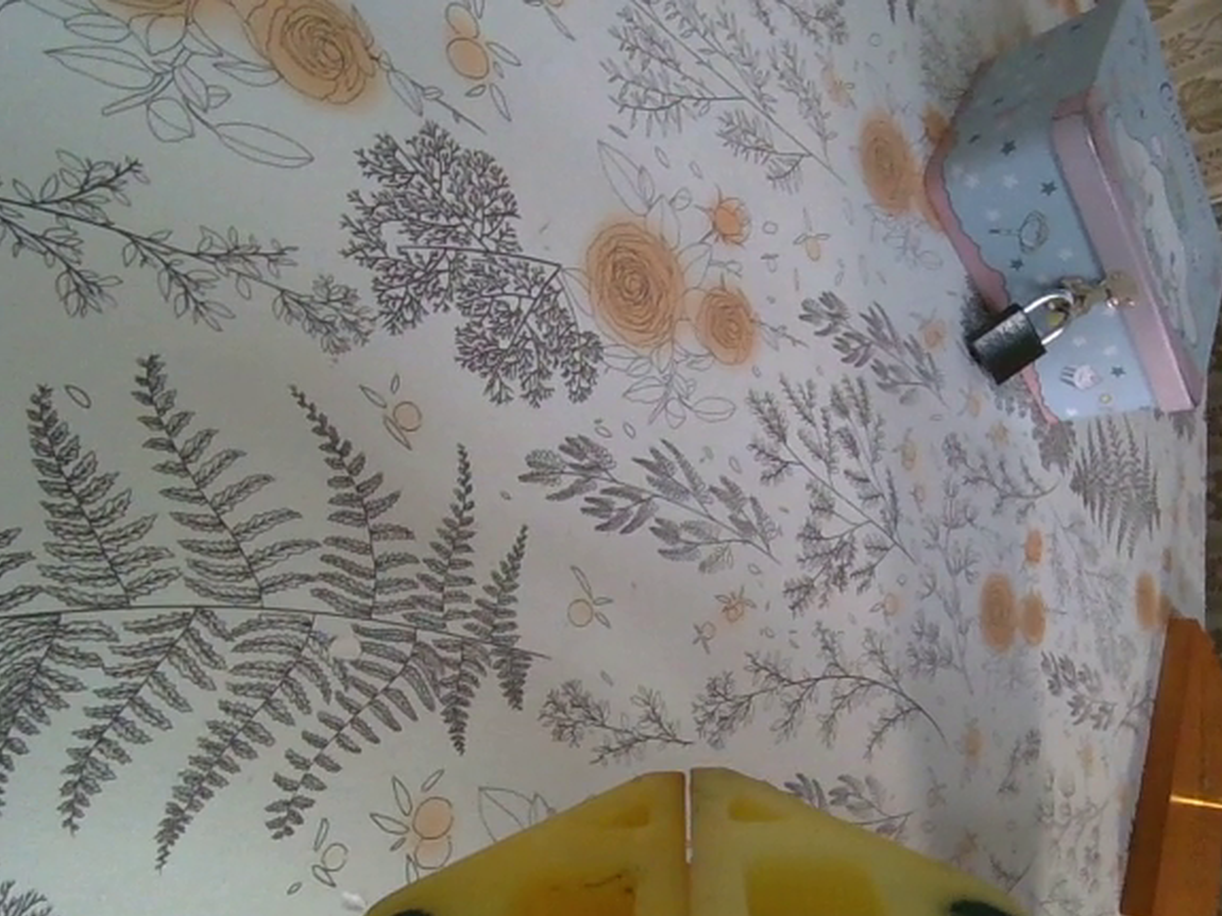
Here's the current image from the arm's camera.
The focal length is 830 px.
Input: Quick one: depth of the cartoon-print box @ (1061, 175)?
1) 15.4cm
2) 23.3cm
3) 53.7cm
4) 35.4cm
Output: 4)
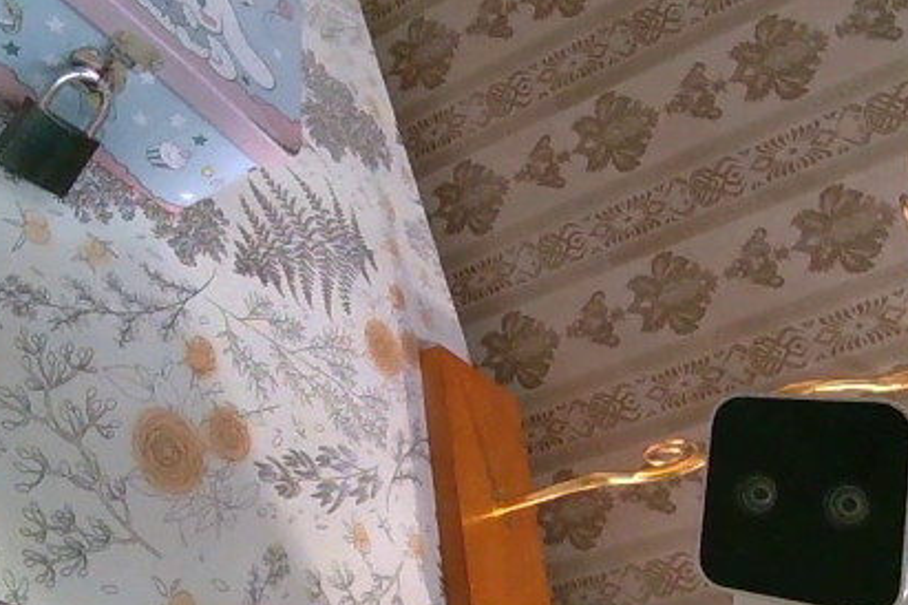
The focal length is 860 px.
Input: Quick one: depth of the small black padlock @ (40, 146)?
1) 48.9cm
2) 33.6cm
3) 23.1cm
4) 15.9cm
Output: 2)
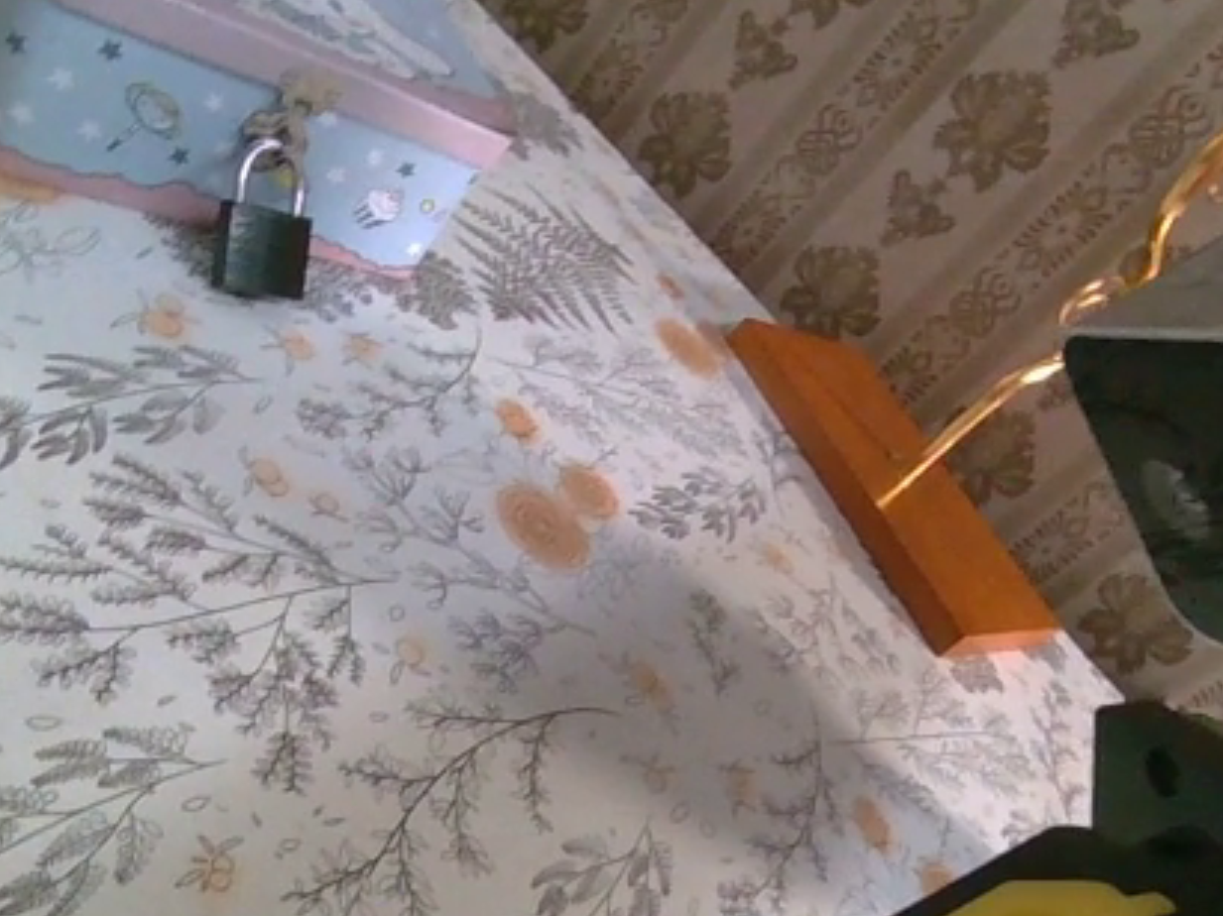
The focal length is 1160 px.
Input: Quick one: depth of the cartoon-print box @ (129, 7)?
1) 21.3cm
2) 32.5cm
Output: 2)
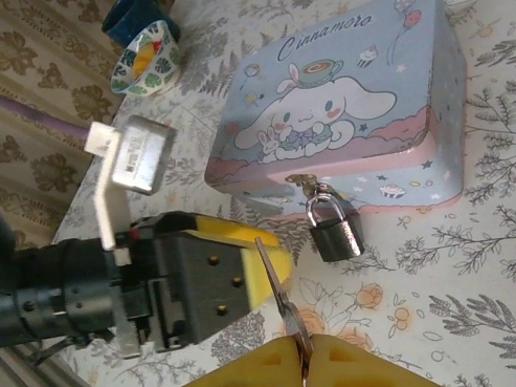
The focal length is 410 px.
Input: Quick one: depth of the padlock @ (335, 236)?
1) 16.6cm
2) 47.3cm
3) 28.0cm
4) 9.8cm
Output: 3)
